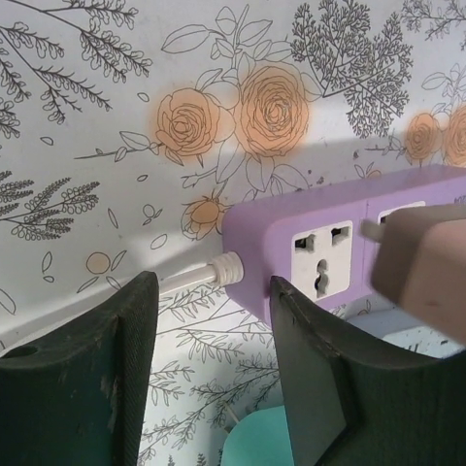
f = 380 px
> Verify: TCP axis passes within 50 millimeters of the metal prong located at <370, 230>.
no
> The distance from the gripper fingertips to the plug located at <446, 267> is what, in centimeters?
8.3
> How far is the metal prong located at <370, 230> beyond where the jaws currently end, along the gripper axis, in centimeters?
2.3
